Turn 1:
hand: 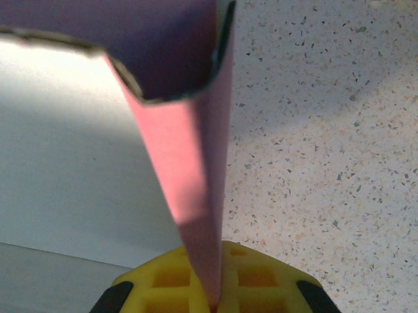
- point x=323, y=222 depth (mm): 171
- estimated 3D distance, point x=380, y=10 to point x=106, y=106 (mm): 186
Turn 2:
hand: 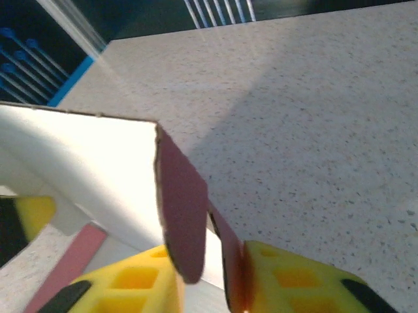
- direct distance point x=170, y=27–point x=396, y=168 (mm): 446
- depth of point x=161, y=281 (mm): 64
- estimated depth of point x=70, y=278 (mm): 269
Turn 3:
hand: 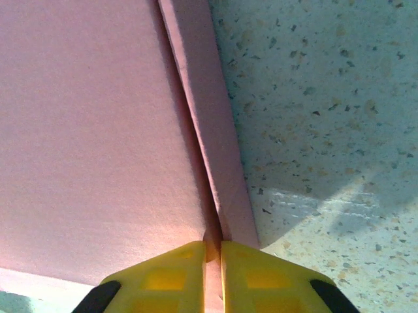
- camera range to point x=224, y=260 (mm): 75
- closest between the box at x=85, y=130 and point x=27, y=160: box at x=85, y=130
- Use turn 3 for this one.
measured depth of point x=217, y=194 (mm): 88
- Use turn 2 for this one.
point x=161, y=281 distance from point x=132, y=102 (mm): 389
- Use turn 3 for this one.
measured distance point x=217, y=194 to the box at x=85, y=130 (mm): 55
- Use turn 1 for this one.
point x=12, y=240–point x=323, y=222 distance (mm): 199
